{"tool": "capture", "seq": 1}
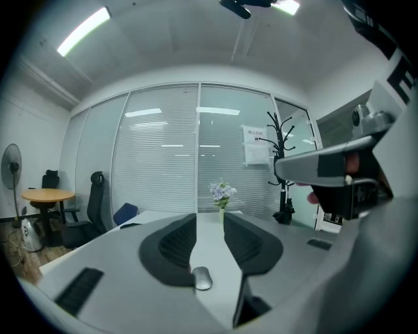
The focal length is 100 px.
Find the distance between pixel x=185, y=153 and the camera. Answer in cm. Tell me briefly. The distance between the lens and pixel x=185, y=153 is 98.9 cm.
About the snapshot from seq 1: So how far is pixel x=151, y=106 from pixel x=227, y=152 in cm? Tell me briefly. Pixel x=151, y=106 and pixel x=227, y=152 sit about 109.4 cm from each other.
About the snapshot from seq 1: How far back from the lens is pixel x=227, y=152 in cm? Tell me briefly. The camera depth at pixel x=227, y=152 is 103.5 cm.
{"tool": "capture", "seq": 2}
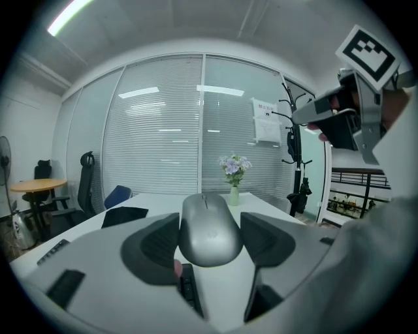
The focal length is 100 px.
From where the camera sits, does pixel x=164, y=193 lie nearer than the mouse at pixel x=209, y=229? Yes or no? no
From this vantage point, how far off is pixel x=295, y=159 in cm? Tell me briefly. Pixel x=295, y=159 appears at a camera distance of 65.5 cm.
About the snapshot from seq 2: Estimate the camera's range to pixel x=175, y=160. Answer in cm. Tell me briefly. The camera sees pixel x=175, y=160 at a depth of 80.4 cm.
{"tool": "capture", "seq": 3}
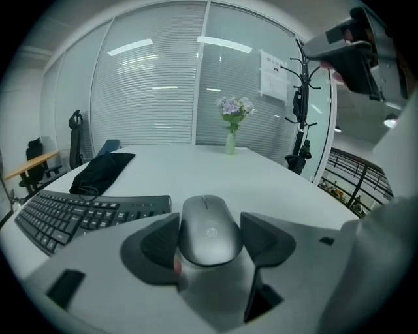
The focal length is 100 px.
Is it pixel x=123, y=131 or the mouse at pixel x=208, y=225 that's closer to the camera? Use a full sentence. Comparing pixel x=123, y=131 with the mouse at pixel x=208, y=225, the nearer to the camera is the mouse at pixel x=208, y=225.
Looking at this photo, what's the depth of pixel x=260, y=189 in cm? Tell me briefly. The camera's distance to pixel x=260, y=189 comes out to 23.6 cm.
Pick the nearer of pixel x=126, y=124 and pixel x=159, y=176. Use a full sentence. Of pixel x=126, y=124 and pixel x=159, y=176, the lower depth value goes to pixel x=159, y=176.
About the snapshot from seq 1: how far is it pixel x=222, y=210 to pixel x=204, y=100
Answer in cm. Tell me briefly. distance from pixel x=222, y=210 to pixel x=204, y=100 is roughly 121.8 cm
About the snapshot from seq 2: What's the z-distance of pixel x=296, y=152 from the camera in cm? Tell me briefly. Pixel x=296, y=152 sits 64.6 cm from the camera.
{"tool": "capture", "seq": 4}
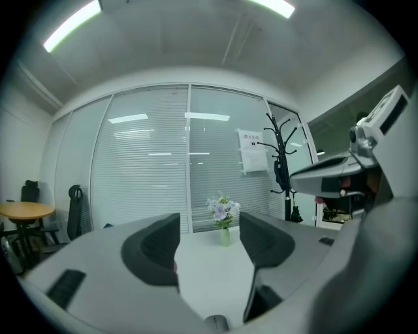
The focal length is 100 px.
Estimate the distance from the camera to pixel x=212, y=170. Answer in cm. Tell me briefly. Pixel x=212, y=170 has a depth from the camera of 88.1 cm.
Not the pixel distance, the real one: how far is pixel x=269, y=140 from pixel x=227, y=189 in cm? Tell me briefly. The distance from pixel x=269, y=140 to pixel x=227, y=189 is 80.9 cm.
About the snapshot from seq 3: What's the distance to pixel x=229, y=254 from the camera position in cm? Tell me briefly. The depth of pixel x=229, y=254 is 6.0 cm.
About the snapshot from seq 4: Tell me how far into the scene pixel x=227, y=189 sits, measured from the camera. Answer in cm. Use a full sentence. As far as I can tell, pixel x=227, y=189 is 87.3 cm from the camera.
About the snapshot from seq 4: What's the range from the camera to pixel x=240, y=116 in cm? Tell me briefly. The range from the camera to pixel x=240, y=116 is 105.5 cm.
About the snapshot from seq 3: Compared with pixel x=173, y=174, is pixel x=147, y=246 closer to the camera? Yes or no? yes
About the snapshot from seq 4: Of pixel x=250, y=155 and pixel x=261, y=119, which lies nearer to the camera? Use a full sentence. Comparing pixel x=250, y=155 and pixel x=261, y=119, the smaller distance from the camera belongs to pixel x=250, y=155.
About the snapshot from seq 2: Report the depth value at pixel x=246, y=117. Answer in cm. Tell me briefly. Pixel x=246, y=117 sits 86.9 cm from the camera.
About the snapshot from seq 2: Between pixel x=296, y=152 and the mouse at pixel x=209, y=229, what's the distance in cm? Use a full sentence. Between pixel x=296, y=152 and the mouse at pixel x=209, y=229, the distance is 93.1 cm.
